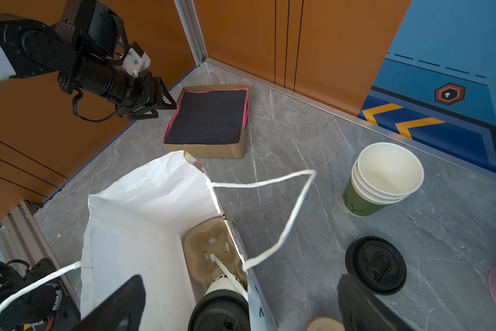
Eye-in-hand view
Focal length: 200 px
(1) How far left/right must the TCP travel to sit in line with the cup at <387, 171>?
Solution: 228 millimeters to the right.
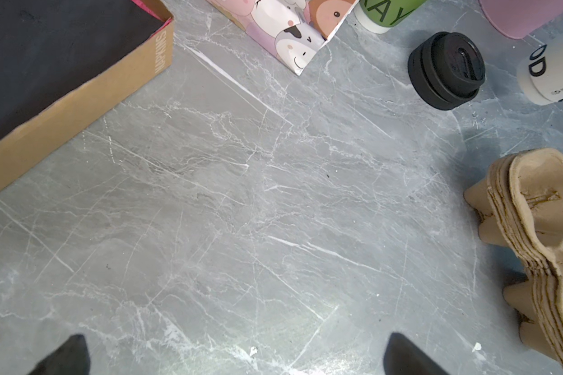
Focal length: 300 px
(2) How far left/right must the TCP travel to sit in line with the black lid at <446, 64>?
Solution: 242 millimeters to the right.
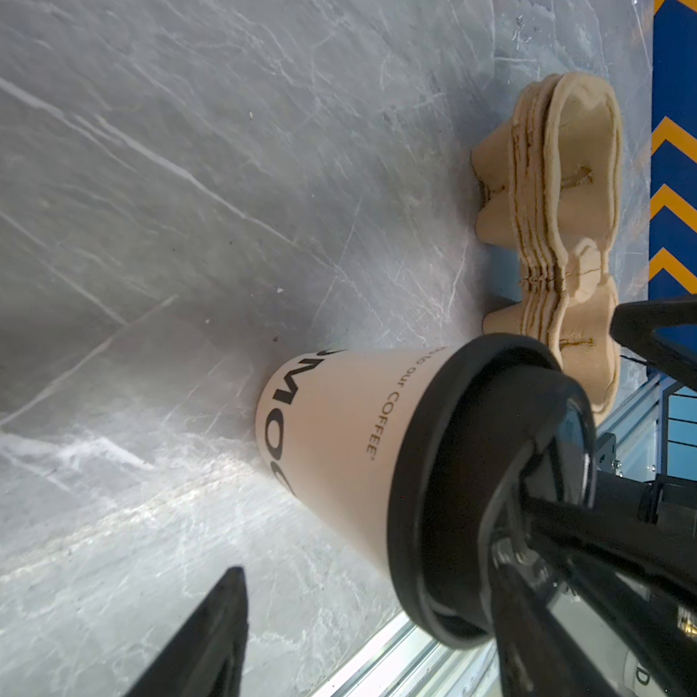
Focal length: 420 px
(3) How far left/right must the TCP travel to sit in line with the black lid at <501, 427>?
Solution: 32 millimeters to the right.
